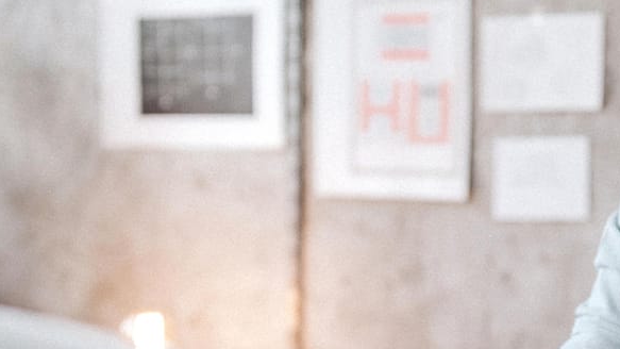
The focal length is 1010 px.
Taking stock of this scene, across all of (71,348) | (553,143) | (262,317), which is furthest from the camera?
(262,317)

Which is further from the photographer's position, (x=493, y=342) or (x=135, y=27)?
(x=135, y=27)

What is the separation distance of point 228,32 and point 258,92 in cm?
19

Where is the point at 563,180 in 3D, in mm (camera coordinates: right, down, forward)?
(588, 13, 2311)

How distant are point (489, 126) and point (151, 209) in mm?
1056

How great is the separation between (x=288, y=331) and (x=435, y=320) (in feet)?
1.39

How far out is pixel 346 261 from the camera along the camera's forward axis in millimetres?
2639

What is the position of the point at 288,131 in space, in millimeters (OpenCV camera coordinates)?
(-52, -113, 2704)

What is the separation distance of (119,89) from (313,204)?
2.29ft

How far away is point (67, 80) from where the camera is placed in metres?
3.11

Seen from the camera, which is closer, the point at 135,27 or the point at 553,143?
the point at 553,143

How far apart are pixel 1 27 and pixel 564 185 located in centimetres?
182

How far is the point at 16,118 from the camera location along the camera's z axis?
3212mm

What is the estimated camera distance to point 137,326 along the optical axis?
2875 mm

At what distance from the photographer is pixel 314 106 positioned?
2.67m

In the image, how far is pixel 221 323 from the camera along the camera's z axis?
9.34 feet

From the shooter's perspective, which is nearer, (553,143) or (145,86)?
(553,143)

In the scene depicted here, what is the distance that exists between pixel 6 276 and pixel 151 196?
61cm

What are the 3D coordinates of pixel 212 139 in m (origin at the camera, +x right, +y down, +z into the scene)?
(-0.26, -0.09, 2.84)

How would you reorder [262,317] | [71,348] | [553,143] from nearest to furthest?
[71,348] < [553,143] < [262,317]

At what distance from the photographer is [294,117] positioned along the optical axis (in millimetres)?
2689

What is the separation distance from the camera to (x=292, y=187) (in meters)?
2.70

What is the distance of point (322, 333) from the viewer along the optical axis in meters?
2.69
